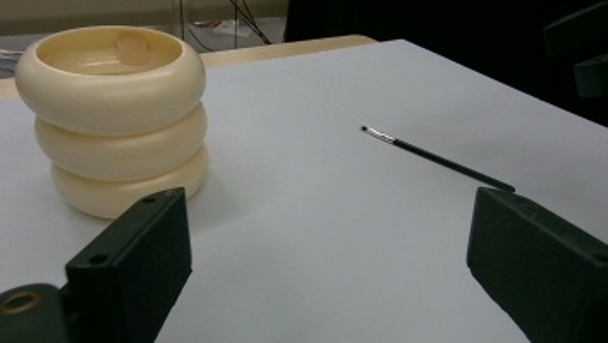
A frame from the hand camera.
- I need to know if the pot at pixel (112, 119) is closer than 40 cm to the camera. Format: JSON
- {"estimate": true}
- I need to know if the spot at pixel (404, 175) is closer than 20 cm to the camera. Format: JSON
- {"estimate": false}
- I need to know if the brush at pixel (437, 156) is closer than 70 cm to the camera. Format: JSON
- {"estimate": true}
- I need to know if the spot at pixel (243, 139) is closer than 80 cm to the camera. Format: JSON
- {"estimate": true}
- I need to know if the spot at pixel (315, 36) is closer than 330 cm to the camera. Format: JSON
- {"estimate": true}
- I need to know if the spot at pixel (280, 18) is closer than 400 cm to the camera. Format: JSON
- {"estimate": true}
